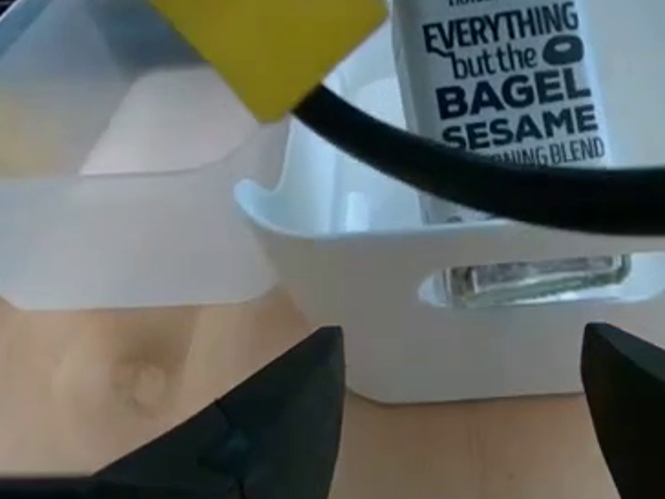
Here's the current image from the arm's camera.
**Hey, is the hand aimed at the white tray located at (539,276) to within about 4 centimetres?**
yes

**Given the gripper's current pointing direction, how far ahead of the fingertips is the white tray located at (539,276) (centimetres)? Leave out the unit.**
2.9

